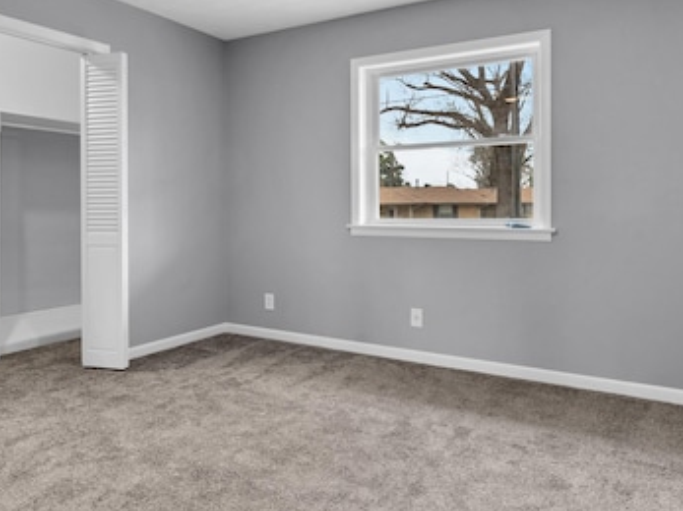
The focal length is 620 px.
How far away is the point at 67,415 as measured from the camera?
10.4ft

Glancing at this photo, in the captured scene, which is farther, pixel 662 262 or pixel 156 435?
pixel 662 262

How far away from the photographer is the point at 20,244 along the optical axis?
5.00 metres

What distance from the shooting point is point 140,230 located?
14.2ft

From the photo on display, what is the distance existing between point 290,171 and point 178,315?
141 centimetres

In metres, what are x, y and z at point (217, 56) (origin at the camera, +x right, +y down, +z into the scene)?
(-1.04, -1.67, 4.96)

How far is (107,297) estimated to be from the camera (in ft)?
13.0

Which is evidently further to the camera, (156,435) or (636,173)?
(636,173)

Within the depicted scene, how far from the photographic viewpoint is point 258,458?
8.93ft

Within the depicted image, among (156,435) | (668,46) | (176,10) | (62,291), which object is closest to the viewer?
(156,435)

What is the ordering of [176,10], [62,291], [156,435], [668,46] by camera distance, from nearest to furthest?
1. [156,435]
2. [668,46]
3. [176,10]
4. [62,291]

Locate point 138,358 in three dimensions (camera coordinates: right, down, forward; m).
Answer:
(-1.44, 0.72, 4.31)

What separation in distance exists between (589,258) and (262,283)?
7.97ft

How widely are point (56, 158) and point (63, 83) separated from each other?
92 cm

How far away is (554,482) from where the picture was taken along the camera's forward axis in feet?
8.58

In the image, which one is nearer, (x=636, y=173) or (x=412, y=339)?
(x=636, y=173)

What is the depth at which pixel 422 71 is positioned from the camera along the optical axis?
4.35 metres

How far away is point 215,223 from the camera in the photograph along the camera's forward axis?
5.02 metres

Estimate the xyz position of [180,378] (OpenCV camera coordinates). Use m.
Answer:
(-1.02, 0.76, 3.87)

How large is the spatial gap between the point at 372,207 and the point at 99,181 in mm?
1960

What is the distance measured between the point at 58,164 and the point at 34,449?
3194mm

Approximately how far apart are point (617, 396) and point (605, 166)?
4.33 ft

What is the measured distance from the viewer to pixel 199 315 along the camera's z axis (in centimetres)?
492
